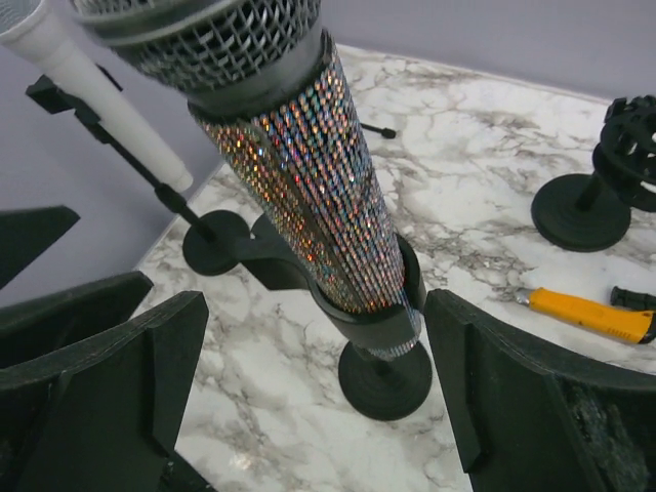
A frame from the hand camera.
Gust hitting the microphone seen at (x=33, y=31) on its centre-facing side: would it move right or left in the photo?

Left.

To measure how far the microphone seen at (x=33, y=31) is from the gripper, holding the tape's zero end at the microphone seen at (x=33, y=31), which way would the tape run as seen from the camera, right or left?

Right.

